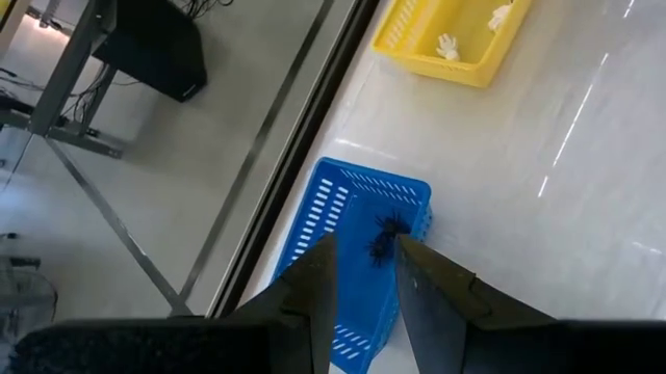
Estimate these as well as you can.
[request] How far from the tips of my gripper is the blue basket at [355, 193]?
[reply] around 9.2 inches
[request] how far is the yellow basket at [419, 20] in front of gripper along the direction its pointing
[reply] around 11.1 inches
[request] Shift needed to aim at the yellow basket at [419, 20], excluding any forward motion?
[reply] 2.9 inches to the right, 4.0 inches up
